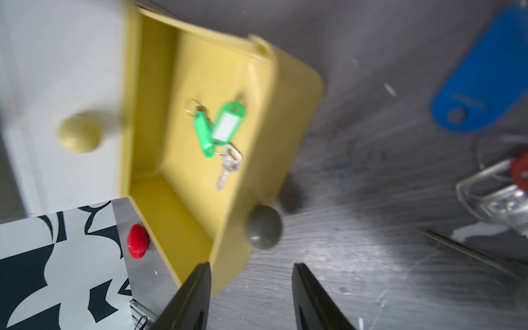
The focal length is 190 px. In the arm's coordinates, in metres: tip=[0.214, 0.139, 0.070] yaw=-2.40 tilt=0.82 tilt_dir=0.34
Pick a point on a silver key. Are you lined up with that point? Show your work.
Silver key: at (231, 157)
Spot straight below the gripper: (312, 230)
Error right in the picture: about -0.084 m
Error up in the picture: about 0.043 m
Picture right, in the arm's axes = (cos(yaw), sin(yaw)) = (cos(-2.40), sin(-2.40)) = (-0.737, -0.675)
Picture up, in the arm's axes = (-sin(yaw), cos(yaw)) = (0.675, -0.737)
Move = error right * picture right + error up * picture up = -0.084 * (-0.737, -0.675) + 0.043 * (0.675, -0.737) = (0.091, 0.025) m
Target = tip + move = (0.214, 0.139) + (0.091, 0.025) = (0.305, 0.164) m
Length of the move = sqrt(0.091^2 + 0.025^2) = 0.094 m
Lined up (within 0.02 m)? 0.094 >= 0.02, so no
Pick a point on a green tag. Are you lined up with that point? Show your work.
Green tag: at (231, 113)
Spot straight below the gripper: (312, 230)
Error right in the picture: about -0.067 m
Error up in the picture: about 0.079 m
Picture right, in the arm's axes = (cos(yaw), sin(yaw)) = (cos(-2.40), sin(-2.40)) = (-0.737, -0.675)
Picture up, in the arm's axes = (-sin(yaw), cos(yaw)) = (0.675, -0.737)
Move = error right * picture right + error up * picture up = -0.067 * (-0.737, -0.675) + 0.079 * (0.675, -0.737) = (0.103, -0.013) m
Target = tip + move = (0.214, 0.139) + (0.103, -0.013) = (0.317, 0.126) m
Length of the move = sqrt(0.103^2 + (-0.013)^2) = 0.104 m
Lined up (within 0.02 m)? 0.104 >= 0.02, so no
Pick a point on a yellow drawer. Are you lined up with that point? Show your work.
Yellow drawer: at (186, 62)
Spot straight below the gripper: (312, 230)
Error right in the picture: about -0.152 m
Error up in the picture: about 0.136 m
Picture right, in the arm's axes = (cos(yaw), sin(yaw)) = (cos(-2.40), sin(-2.40)) = (-0.737, -0.675)
Picture up, in the arm's axes = (-sin(yaw), cos(yaw)) = (0.675, -0.737)
Move = error right * picture right + error up * picture up = -0.152 * (-0.737, -0.675) + 0.136 * (0.675, -0.737) = (0.204, 0.002) m
Target = tip + move = (0.214, 0.139) + (0.204, 0.002) = (0.418, 0.141) m
Length of the move = sqrt(0.204^2 + 0.002^2) = 0.204 m
Lined up (within 0.02 m)? 0.204 >= 0.02, so no
